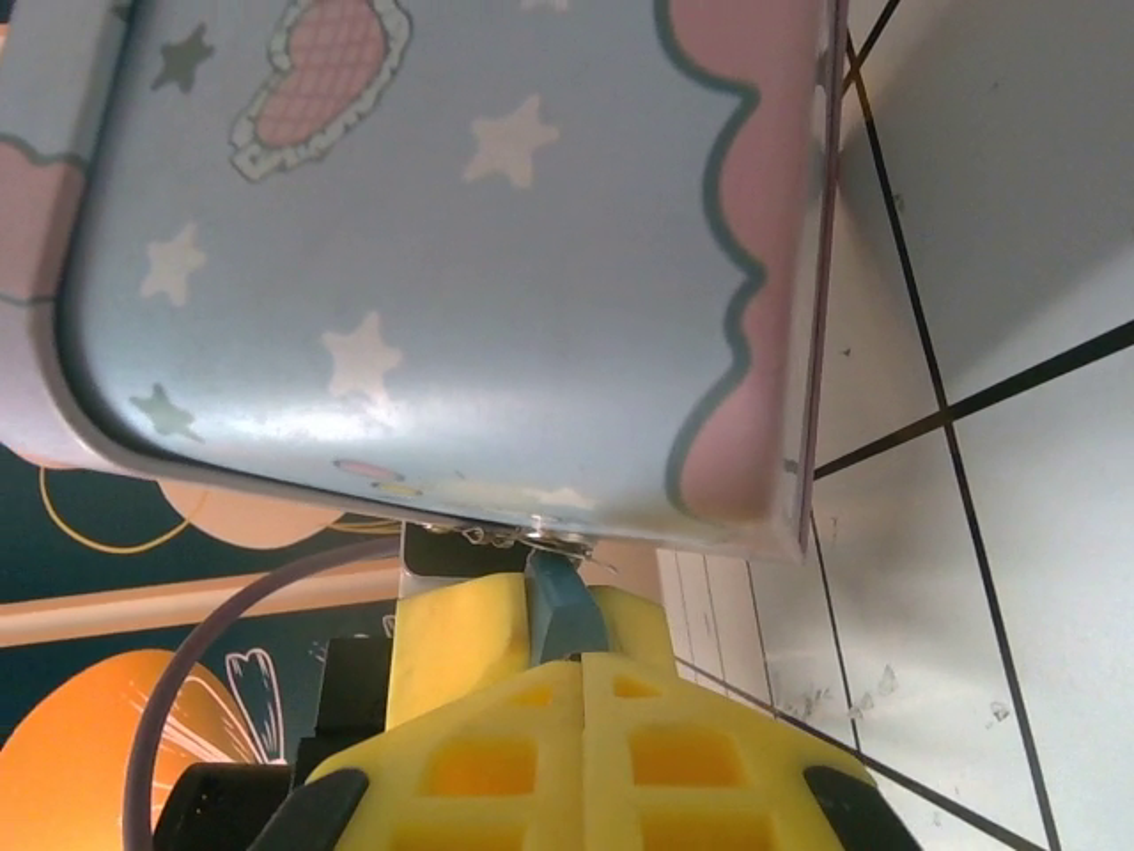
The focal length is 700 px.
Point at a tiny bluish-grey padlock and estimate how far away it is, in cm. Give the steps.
Pixel: (564, 600)
Endpoints: (530, 607), (596, 603)
Size in the image = √((596 − 530)² + (607 − 603)²) = 66 px
True size ≈ 1.1 cm
Distance from the camera = focal length × true size / size in the image = 700 × 1.1 / 66 = 11.7 cm
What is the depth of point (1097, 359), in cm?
12.1
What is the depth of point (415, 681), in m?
0.12
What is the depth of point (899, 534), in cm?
19.9
